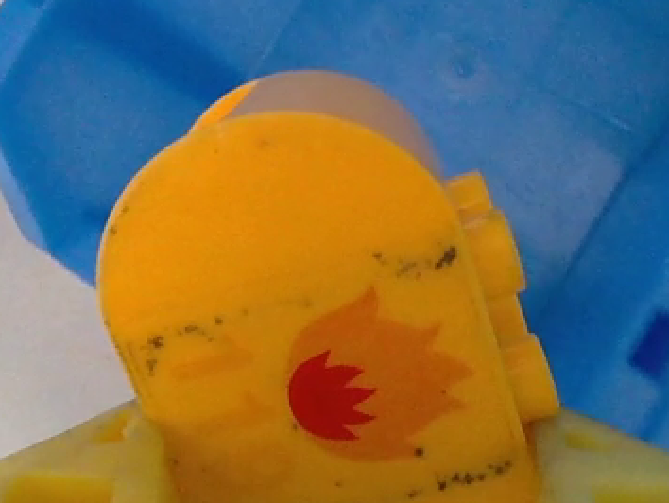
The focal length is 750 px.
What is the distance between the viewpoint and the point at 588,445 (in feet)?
0.269

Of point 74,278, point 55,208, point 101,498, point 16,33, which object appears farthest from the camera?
point 74,278

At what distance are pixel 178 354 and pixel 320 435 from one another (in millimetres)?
17

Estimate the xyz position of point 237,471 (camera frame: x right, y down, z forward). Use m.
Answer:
(-0.011, 0.024, 0.084)

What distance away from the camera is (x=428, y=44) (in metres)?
0.244

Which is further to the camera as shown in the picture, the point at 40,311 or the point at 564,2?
the point at 40,311

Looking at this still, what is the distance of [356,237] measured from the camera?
0.245 ft

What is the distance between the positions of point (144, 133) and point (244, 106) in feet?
0.482

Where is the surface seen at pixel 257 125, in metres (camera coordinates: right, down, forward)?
(-0.007, -0.012, 0.072)

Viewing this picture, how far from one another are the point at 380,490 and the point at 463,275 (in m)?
0.026

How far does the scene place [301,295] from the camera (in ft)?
0.253

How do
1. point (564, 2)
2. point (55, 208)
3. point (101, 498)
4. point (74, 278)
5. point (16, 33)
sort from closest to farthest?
point (101, 498), point (16, 33), point (55, 208), point (564, 2), point (74, 278)

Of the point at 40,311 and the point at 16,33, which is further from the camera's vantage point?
the point at 40,311

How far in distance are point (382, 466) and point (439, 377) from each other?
0.039 feet

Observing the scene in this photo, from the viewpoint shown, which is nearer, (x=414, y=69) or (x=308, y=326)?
(x=308, y=326)

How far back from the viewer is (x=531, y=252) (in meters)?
0.238

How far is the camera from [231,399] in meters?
0.081

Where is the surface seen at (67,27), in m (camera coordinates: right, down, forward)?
(-0.060, -0.050, 0.163)

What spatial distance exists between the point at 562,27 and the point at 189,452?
201mm

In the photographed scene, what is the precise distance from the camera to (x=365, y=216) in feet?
0.243

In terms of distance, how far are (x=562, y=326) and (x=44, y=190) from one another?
0.136 meters

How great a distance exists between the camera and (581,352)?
6.02 inches

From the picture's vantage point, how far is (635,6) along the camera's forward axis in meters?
0.231
